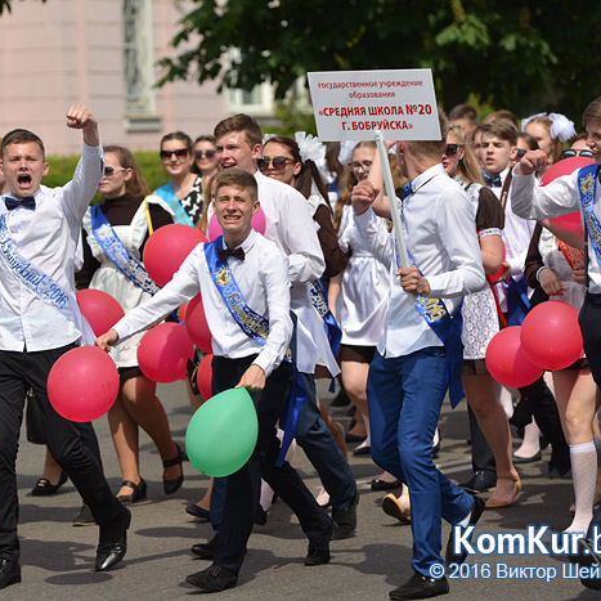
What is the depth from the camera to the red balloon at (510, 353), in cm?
1181.9
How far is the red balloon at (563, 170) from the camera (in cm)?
1217.4
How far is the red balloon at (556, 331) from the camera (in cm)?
1104.3
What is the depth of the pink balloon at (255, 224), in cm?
1200.0
